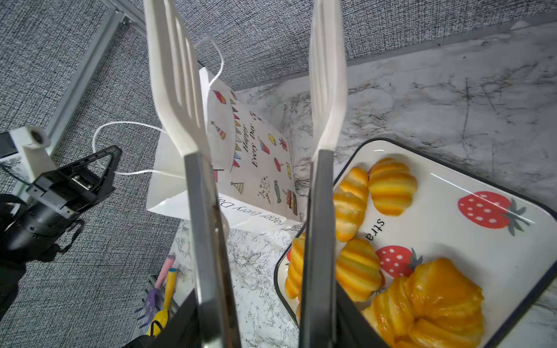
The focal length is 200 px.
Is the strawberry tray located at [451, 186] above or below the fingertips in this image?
Above.
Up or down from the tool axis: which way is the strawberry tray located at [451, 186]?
down
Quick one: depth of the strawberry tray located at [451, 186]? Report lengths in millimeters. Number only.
295
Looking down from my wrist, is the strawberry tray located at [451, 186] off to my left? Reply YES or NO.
NO.
